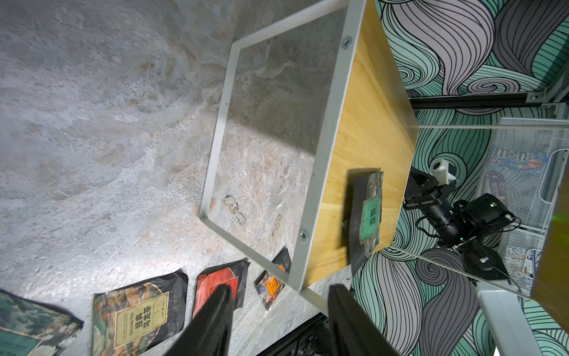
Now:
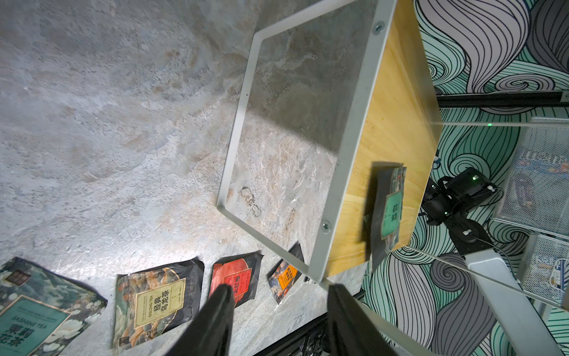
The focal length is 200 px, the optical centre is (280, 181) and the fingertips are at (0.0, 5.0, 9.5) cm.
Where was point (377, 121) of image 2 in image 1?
[350, 131]
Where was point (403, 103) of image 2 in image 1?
[376, 112]
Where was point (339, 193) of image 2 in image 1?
[315, 203]
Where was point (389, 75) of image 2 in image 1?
[360, 87]
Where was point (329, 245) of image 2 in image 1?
[307, 254]
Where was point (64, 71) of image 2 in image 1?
[28, 86]
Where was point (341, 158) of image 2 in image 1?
[316, 169]
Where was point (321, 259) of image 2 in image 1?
[300, 268]
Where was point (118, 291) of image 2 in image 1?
[96, 311]
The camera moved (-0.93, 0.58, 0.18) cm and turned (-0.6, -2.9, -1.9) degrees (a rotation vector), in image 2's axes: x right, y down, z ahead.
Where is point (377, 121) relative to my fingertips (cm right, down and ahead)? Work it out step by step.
Same point in image 1: (350, 131)
Lens distortion: small
With the camera's turn undone = (350, 131) rotated by (0.6, 2.9, 1.9) degrees = (363, 130)
Disparity in x = 363 - 377 = -14 px
Pixels from centre = 363 - 280 = 83 px
Depth = (focal length · move right - pixels from centre · move ahead) / disparity = (200 · (-0.93) - 83 · 0.18) / (-14) = (-186 - 14.94) / (-14) = -200.94 / (-14) = 14.4 cm
Right of the camera ≈ 7.0 cm
Down from the camera ≈ -4.1 cm
Offset = (right, down, depth) - fingertips = (7.0, -4.1, 14.4) - (0.0, 5.0, 9.5) = (7.0, -9.1, 4.9) cm
Between the fingers? no
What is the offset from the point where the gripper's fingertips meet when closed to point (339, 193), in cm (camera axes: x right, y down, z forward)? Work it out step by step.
Same point in image 1: (315, 203)
Lens distortion: small
With the camera's turn undone = (315, 203) rotated by (0.6, 2.9, 1.9) degrees = (325, 202)
Disparity in x = 325 - 339 = -14 px
Pixels from centre = 325 - 280 = 45 px
Depth = (focal length · move right - pixels from centre · move ahead) / disparity = (200 · (-0.93) - 45 · 0.18) / (-14) = (-186 - 8.1) / (-14) = -194.1 / (-14) = 13.9 cm
Right of the camera = (x - centre x) · depth / focal length = (339 - 280) · 13.9 / 200 = 4.1 cm
Down from the camera = (y - centre y) · depth / focal length = (193 - 181) · 13.9 / 200 = 0.8 cm
Offset = (right, down, depth) - fingertips = (4.1, 0.8, 13.9) - (0.0, 5.0, 9.5) = (4.1, -4.2, 4.4) cm
Between the fingers? no
